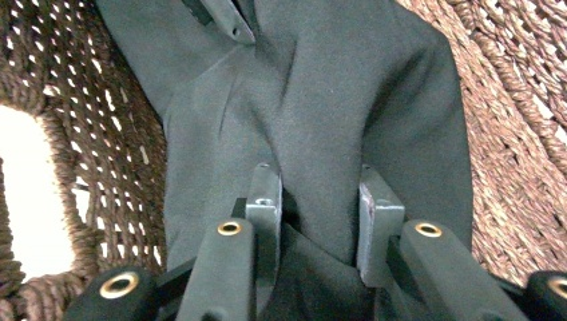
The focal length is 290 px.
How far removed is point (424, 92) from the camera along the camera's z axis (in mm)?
113

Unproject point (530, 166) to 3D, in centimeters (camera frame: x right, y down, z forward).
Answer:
(14.5, 0.4, 17.0)

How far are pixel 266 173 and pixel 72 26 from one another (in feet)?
0.671

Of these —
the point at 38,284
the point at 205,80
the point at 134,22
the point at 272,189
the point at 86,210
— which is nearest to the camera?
the point at 272,189

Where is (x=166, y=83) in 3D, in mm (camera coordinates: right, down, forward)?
(-71, -47, 177)

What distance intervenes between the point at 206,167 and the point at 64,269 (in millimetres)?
70

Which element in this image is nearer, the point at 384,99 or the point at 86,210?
the point at 384,99

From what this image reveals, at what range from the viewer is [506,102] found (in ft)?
0.594

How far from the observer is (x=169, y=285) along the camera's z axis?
0.062m

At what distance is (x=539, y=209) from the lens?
0.163m

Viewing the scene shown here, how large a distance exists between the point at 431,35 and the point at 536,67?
9.0cm

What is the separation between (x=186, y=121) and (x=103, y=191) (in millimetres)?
57

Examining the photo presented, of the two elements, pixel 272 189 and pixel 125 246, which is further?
pixel 125 246

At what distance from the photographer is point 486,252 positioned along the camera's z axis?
16.6 cm

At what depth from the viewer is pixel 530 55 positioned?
0.551 feet

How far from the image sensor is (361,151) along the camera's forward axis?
0.090 m

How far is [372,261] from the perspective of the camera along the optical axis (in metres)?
0.076

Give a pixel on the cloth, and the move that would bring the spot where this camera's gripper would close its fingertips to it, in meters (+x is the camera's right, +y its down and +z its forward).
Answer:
(334, 94), offset (0.007, -0.027, -0.021)
